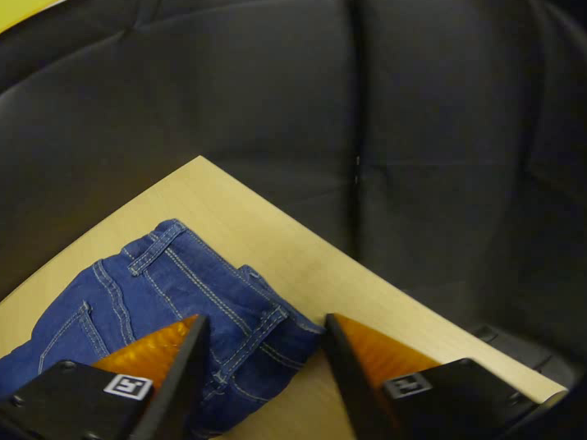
Going by depth from the camera, is the surface at (x=150, y=186) the nearer one relative to the surface at (x=360, y=167)? (yes/no) yes
Check: the surface at (x=462, y=161) nearer than 500 millimetres to camera? (yes/no) yes
Can you estimate how far the surface at (x=462, y=161) is from the surface at (x=290, y=84)? Report lengths in mm. 307 millimetres
The surface at (x=107, y=364) or the surface at (x=330, y=208), which one's closer? the surface at (x=107, y=364)
